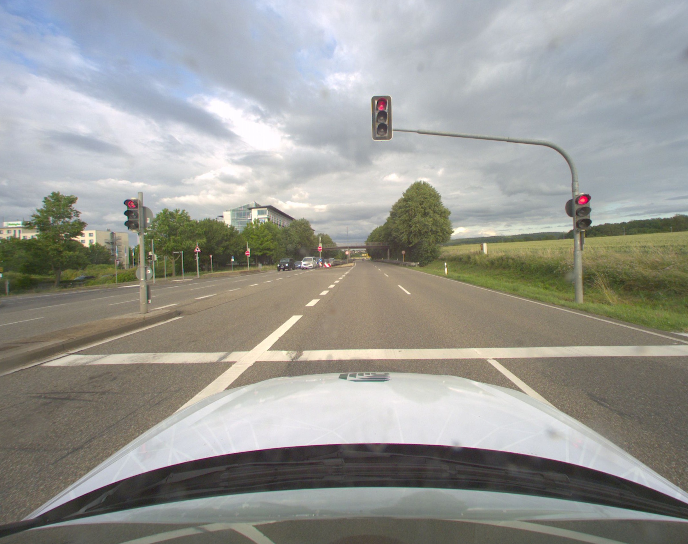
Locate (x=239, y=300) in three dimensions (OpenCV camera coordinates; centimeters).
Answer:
(-396, 105, 1218)

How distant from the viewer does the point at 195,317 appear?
8.59 m

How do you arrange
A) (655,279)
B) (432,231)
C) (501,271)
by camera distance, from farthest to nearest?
1. (432,231)
2. (501,271)
3. (655,279)

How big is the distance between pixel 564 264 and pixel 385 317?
12739mm

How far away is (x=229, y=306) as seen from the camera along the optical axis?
10486 millimetres

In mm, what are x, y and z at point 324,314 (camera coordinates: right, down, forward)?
(-490, 1127, 8547)

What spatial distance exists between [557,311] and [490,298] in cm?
269

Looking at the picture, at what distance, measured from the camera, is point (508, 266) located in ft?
71.0

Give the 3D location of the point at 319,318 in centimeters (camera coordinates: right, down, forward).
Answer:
(-59, 115, 790)

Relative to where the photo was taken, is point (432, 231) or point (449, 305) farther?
point (432, 231)

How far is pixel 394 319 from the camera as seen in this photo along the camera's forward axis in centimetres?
754

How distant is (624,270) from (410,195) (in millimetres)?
37038

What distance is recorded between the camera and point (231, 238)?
200ft

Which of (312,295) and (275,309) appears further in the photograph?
(312,295)

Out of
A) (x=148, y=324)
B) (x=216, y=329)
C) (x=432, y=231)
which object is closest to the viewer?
(x=216, y=329)

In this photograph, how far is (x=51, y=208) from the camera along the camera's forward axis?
42976mm

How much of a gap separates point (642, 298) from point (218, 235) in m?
58.4

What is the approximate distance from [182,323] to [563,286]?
51.8 feet

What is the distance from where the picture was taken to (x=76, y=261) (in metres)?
44.3

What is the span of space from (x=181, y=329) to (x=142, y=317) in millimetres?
1864

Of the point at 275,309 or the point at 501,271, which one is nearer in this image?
the point at 275,309

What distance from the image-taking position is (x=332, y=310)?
362 inches

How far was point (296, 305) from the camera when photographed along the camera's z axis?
1023 centimetres
